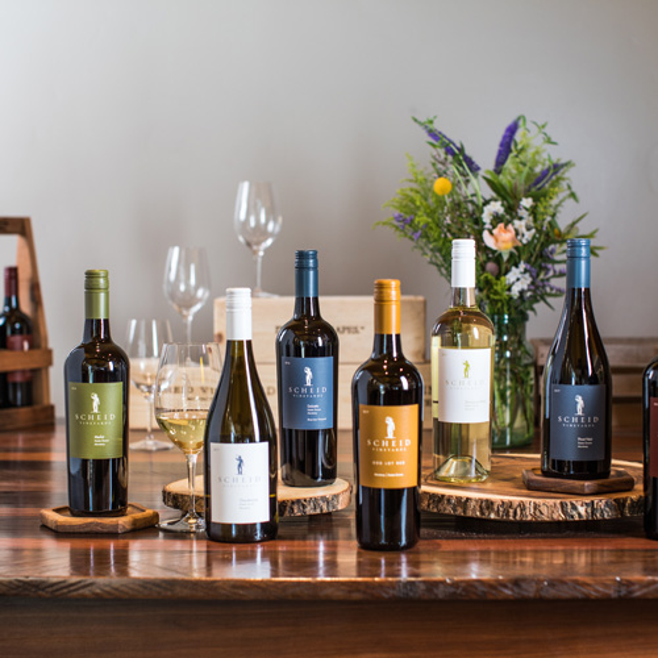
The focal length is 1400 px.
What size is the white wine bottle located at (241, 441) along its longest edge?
Probably 0.3 m.
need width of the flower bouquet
0.3 m or so.
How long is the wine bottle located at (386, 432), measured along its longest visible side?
I'd say 0.3 m.
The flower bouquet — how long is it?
around 0.5 m
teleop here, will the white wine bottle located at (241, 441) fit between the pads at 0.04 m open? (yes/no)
no
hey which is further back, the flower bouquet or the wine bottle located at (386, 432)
The flower bouquet, it's more distant.
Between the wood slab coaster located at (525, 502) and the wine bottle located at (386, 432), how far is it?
The distance is about 0.2 m.
